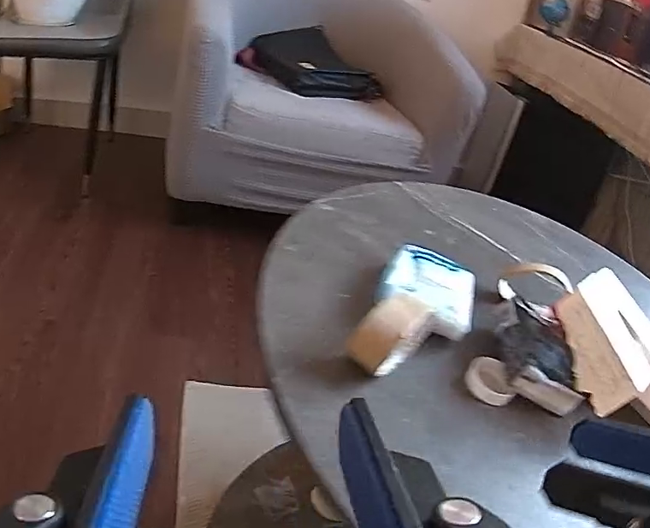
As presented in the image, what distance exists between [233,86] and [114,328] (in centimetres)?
61.8

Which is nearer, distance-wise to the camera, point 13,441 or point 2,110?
point 13,441

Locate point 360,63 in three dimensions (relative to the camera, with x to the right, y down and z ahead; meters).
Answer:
(0.115, -0.577, 1.451)

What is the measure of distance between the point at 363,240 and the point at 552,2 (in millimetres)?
1649

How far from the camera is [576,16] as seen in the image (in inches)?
64.08

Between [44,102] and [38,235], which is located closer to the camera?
[38,235]

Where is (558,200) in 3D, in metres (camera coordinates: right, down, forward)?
(0.843, -0.225, 1.747)

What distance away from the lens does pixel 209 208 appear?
1408mm

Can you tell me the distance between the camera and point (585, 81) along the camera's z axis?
1319 mm

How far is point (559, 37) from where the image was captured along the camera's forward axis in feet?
5.154

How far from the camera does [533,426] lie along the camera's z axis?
0.930 feet

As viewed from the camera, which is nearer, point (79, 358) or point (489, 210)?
point (489, 210)

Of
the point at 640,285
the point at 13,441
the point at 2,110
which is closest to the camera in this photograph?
the point at 640,285

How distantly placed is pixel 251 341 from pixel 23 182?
827mm

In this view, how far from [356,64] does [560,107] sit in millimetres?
695

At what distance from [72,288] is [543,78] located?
1481 millimetres

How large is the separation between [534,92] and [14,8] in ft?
5.233

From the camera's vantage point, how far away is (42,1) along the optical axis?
1.094 meters

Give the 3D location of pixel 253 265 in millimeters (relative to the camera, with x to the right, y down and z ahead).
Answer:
(-169, 4, 1240)

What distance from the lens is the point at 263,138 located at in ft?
3.703

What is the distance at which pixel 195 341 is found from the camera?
986mm

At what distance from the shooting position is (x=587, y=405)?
0.313 metres

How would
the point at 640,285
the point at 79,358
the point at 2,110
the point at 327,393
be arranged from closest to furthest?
the point at 327,393, the point at 640,285, the point at 79,358, the point at 2,110
